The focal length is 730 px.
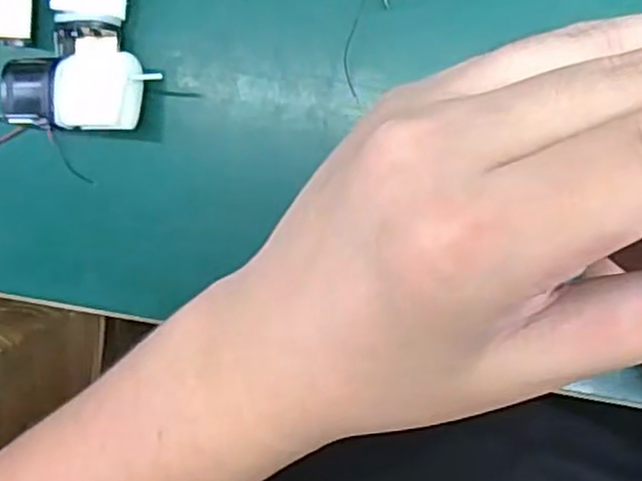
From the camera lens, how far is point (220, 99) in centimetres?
38.0

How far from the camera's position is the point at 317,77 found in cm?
37.5

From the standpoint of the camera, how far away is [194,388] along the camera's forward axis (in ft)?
0.675

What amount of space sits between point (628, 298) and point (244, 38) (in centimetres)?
26.4

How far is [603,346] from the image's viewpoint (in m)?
0.169

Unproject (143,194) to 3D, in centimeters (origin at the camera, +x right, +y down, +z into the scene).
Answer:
(-9.5, -2.5, 39.0)

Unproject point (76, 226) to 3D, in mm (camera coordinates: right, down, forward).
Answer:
(-134, -8, 396)

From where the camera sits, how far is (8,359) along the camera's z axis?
0.411 m

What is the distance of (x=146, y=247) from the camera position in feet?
1.288

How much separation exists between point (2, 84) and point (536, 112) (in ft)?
1.055

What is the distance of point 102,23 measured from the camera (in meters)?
0.371

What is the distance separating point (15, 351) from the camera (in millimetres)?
419

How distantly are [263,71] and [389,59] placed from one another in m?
0.065

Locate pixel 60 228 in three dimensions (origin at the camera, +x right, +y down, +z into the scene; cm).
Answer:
(-14.2, -0.6, 39.6)

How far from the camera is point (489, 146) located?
0.147 metres
